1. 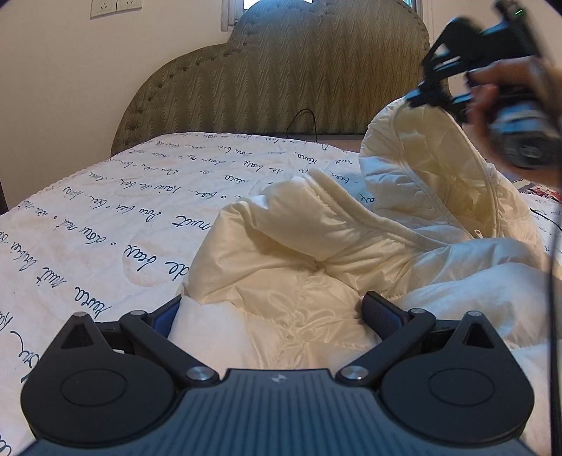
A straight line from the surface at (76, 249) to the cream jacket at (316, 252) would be 22.1 cm long.
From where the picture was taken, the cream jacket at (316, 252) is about 15.4 cm away.
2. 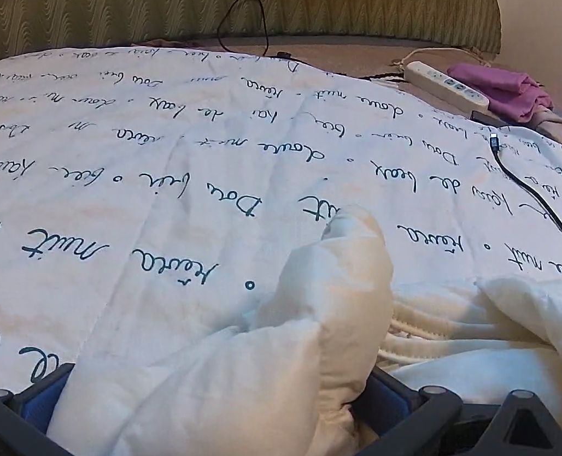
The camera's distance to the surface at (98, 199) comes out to 21.7 cm.
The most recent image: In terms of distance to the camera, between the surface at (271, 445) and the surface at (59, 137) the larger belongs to the surface at (59, 137).
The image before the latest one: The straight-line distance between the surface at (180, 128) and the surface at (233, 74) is 24.2 cm.
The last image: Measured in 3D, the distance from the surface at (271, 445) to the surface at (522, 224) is 26.5 cm.
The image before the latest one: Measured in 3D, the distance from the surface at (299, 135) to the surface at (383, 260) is 87.7 cm.
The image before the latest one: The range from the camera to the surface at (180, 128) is 73.1 cm.
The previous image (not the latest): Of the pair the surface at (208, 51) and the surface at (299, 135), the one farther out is the surface at (299, 135).
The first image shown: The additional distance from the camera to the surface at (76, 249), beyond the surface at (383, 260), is 4.1 cm.
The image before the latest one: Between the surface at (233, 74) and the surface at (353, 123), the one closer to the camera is the surface at (233, 74).
